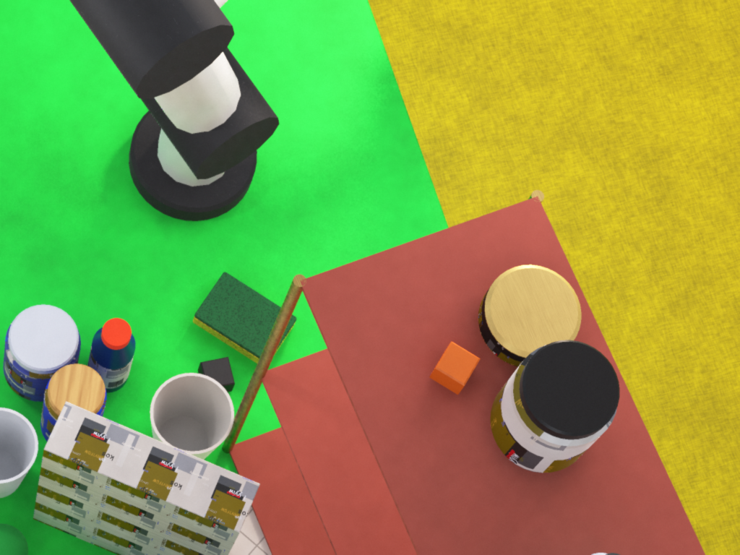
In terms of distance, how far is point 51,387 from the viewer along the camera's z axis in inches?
93.24

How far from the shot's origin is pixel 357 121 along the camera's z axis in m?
2.669

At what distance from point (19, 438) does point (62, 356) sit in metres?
0.098

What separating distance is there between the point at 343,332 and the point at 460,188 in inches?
53.42

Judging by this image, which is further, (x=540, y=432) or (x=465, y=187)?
(x=465, y=187)

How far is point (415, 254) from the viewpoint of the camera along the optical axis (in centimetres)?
203.1

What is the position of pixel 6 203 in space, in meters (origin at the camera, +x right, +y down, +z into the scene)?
(-0.399, -0.081, 2.564)

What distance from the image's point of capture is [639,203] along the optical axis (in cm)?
337.4

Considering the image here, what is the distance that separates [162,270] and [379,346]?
62.2 centimetres

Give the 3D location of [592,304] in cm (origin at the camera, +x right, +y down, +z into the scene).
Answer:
(31.6, 3.8, 330.8)

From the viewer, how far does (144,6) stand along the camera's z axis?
2061 millimetres

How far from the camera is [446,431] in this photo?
1982mm

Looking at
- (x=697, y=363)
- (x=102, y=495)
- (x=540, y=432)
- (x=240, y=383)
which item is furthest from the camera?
(x=697, y=363)

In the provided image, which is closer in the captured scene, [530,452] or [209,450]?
[530,452]

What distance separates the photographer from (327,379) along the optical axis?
2.267 metres

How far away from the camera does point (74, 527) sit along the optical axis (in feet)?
7.939

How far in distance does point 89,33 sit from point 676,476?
3.617ft
